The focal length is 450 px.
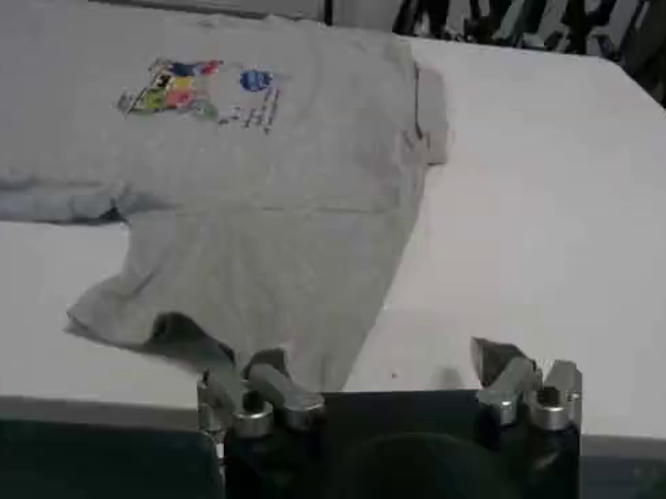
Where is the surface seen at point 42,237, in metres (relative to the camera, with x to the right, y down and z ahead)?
(-0.186, -0.007, 0.307)

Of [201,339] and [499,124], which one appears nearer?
[201,339]

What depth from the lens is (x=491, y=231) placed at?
0.33m

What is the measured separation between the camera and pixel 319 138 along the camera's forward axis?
413 millimetres

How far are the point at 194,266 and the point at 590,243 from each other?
28.3 cm

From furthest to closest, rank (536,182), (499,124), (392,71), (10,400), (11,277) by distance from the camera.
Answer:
(392,71) > (499,124) > (536,182) > (11,277) > (10,400)

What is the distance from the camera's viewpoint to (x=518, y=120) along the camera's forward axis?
0.47 meters

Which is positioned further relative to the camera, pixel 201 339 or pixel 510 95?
pixel 510 95

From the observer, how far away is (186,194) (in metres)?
0.34

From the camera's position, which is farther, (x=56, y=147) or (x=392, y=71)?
(x=392, y=71)

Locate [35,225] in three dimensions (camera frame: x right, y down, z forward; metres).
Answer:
(-0.196, -0.016, 0.316)

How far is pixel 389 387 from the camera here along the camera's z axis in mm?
233

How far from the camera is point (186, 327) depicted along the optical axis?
0.847ft

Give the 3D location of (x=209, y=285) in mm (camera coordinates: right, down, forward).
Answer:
(-73, 22, 277)

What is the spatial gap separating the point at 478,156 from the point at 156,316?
11.92 inches

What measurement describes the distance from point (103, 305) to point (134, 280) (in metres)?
0.02

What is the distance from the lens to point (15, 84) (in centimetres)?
46.0

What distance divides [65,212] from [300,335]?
192 millimetres

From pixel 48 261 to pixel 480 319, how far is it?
26.9 cm

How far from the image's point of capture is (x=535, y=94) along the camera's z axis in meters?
0.52

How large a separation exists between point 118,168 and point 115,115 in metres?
0.09

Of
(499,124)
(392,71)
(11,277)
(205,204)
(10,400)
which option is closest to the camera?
(10,400)

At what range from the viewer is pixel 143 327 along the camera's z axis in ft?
0.84
